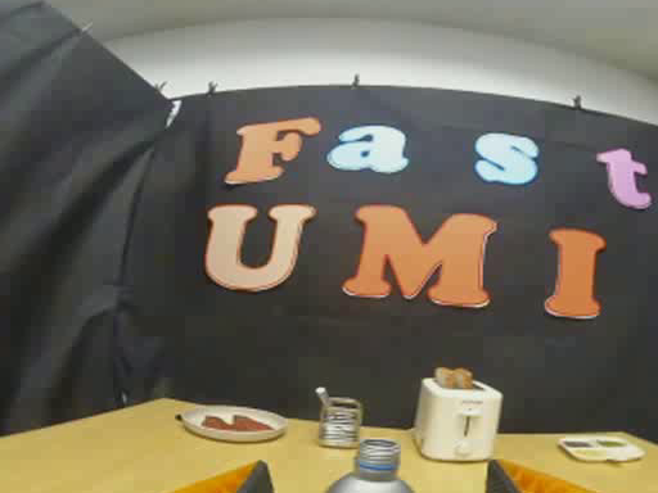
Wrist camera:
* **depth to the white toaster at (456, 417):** 22 inches.
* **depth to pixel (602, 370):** 29 inches.
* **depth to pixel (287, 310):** 36 inches.
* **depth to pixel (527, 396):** 29 inches.
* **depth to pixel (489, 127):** 38 inches.
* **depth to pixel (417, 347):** 33 inches.
